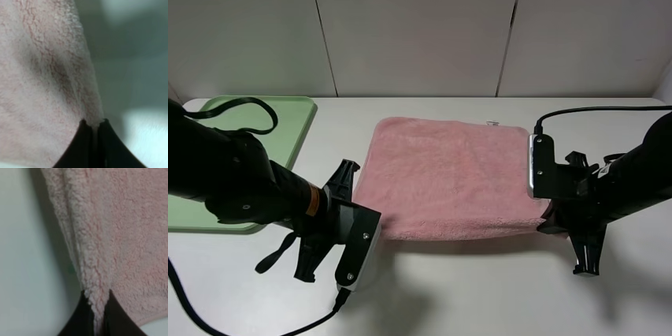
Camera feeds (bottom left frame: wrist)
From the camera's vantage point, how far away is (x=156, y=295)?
0.166 meters

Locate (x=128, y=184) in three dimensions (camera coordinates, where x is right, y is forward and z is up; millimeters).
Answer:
(33, 156, 50)

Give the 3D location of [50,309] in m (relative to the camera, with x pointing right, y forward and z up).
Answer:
(-0.025, 0.159, -0.042)

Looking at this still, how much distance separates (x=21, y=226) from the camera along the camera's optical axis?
14.6 cm

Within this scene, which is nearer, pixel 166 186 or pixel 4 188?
pixel 4 188

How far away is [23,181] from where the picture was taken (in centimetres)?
14.2

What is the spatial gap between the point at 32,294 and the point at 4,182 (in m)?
0.078

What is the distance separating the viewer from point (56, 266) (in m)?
0.155

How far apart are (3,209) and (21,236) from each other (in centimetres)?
2.0

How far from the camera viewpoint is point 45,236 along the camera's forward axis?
150 millimetres

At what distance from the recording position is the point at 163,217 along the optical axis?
0.545ft

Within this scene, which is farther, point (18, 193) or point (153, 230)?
point (153, 230)

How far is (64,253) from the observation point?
15.5 centimetres

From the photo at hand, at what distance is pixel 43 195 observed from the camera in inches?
5.75

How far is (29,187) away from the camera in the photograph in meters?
0.143

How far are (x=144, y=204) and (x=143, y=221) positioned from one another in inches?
0.52

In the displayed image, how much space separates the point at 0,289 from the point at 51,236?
0.050 m

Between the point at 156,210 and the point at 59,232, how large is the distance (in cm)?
7.7

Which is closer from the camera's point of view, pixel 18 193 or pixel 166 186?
pixel 18 193

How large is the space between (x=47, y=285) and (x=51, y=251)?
0.025 metres

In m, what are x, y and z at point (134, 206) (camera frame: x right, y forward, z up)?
(0.038, 0.159, 0.034)
